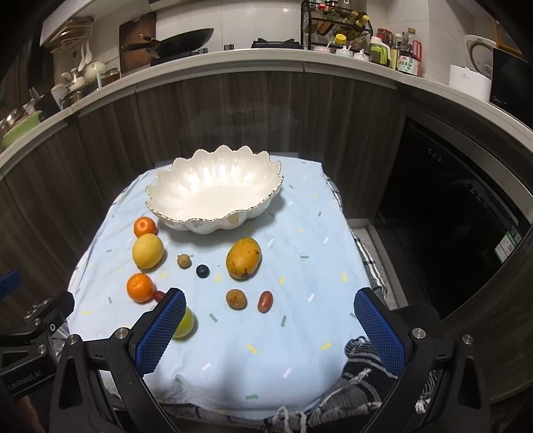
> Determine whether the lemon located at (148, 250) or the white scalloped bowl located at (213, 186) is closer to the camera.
Looks like the lemon.
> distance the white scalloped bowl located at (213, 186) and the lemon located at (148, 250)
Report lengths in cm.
24.3 cm or so.
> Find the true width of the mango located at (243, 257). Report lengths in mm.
I'd estimate 50 mm.
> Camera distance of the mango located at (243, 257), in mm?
Estimated at 291 mm.
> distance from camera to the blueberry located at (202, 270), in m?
About 0.299 m from the camera.
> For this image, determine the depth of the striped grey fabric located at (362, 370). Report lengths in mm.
The striped grey fabric located at (362, 370) sits about 161 mm away.
